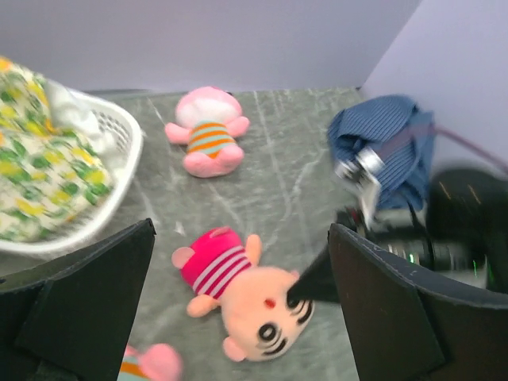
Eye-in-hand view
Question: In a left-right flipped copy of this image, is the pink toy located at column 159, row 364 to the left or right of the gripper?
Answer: right

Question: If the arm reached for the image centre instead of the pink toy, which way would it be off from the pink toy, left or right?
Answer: right

